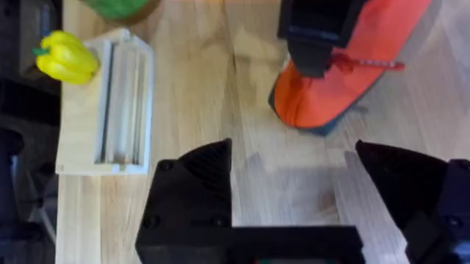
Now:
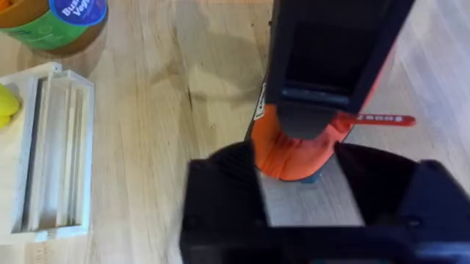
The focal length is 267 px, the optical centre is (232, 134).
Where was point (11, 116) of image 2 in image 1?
[92, 73]
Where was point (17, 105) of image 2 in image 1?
[97, 65]
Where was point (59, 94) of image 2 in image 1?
[127, 58]
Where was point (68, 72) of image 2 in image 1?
[134, 38]
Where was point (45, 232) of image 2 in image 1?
[118, 165]
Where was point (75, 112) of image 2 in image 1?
[138, 73]
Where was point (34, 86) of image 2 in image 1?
[109, 50]
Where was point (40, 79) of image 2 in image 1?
[112, 44]
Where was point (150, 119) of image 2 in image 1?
[199, 81]
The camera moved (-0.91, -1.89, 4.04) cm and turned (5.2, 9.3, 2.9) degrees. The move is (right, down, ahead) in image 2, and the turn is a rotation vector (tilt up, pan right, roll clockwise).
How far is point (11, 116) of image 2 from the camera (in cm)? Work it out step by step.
Same point in image 1: (92, 73)
Lens distortion: small
Without the rotation = (92, 73) rotated by (-5.2, -9.3, -2.9) degrees = (31, 102)
Disparity in x = 31 - 11 = 20 px
Pixels from centre = 31 - 232 = -201 px
Depth = (focal length * move right - pixels from centre * move ahead) / disparity = (267 * (-0.91) - (-201) * 4.04) / 20 = (-242.97 - (-812.04)) / 20 = 569.07 / 20 = 28.5 cm
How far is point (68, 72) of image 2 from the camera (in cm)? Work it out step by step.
Same point in image 1: (134, 38)
Lens distortion: small
Without the rotation = (134, 38) rotated by (-5.2, -9.3, -2.9) degrees = (80, 65)
Disparity in x = 80 - 68 = 12 px
Pixels from centre = 80 - 232 = -152 px
Depth = (focal length * move right - pixels from centre * move ahead) / disparity = (267 * (-0.91) - (-152) * 4.04) / 12 = (-242.97 - (-614.08)) / 12 = 371.11 / 12 = 30.9 cm
